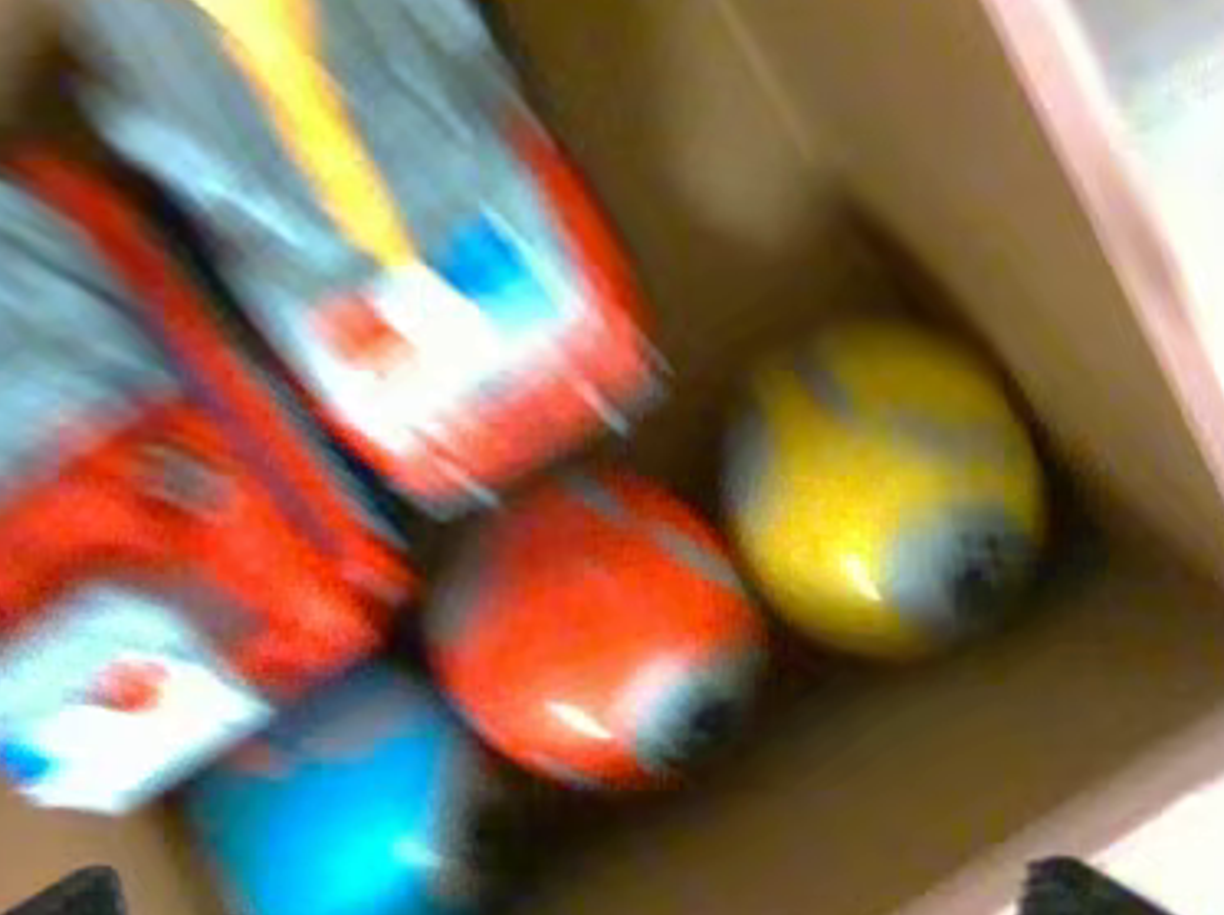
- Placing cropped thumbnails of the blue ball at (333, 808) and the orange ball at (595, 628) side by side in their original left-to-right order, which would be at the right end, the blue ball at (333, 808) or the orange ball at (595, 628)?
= the orange ball
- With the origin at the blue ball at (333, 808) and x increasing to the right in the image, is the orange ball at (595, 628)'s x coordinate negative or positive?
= positive
